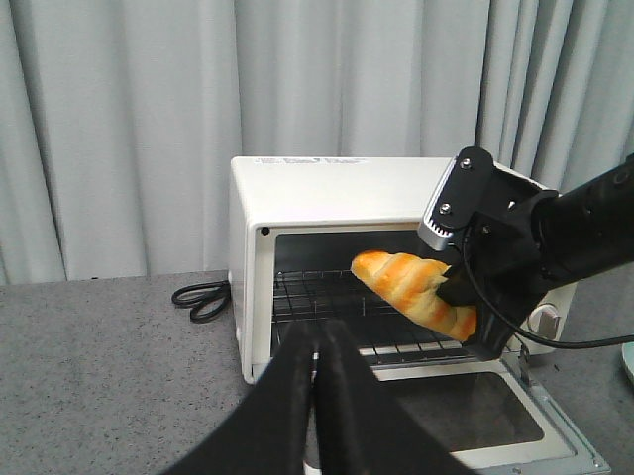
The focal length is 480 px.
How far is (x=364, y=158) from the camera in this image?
2.031 feet

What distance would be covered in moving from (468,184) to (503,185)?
25mm

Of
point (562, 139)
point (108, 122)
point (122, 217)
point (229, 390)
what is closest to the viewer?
point (229, 390)

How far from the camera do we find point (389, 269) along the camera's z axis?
1.541 feet

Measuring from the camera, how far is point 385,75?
27.20 inches

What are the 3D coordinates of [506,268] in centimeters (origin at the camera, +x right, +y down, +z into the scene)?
(13.2, 3.7, 34.0)

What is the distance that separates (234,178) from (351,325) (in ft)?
0.693

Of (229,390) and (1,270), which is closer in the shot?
(229,390)

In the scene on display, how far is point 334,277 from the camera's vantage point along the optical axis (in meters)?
0.646

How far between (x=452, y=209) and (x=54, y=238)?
1.822ft

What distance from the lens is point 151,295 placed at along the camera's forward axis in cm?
65.9

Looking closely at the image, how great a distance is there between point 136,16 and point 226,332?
0.400 metres

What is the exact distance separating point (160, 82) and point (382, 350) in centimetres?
43.0

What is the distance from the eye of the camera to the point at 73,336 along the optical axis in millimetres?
569

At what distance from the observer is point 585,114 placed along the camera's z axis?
2.689 feet

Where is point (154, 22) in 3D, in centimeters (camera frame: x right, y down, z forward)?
(-20.1, -23.8, 60.2)

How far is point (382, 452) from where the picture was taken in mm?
62

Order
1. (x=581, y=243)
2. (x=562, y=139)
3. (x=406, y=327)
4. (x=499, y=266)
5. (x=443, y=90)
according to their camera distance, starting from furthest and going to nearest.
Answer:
1. (x=562, y=139)
2. (x=443, y=90)
3. (x=406, y=327)
4. (x=499, y=266)
5. (x=581, y=243)

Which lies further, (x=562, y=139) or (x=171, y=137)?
(x=562, y=139)

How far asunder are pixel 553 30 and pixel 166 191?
0.620 meters

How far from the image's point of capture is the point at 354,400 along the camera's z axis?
7.5cm

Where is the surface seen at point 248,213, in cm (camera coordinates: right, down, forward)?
(-6.2, -0.2, 43.0)

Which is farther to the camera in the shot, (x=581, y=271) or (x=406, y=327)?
(x=406, y=327)
